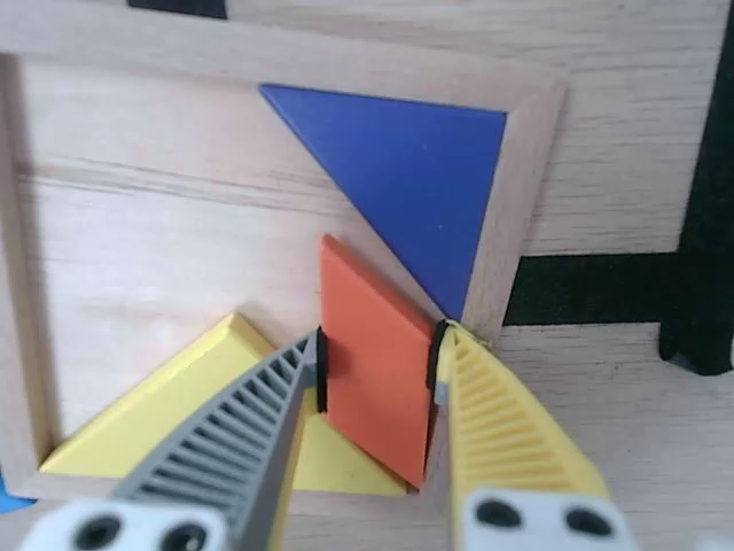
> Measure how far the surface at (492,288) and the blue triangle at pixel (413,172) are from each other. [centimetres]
3.4 cm
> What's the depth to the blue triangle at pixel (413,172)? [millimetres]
112 mm
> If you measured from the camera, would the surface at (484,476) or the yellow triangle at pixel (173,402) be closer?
The surface at (484,476)
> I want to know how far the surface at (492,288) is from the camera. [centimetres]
12.4 cm
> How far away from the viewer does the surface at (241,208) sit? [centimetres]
11.5 cm
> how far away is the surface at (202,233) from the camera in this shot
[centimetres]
11.8 cm
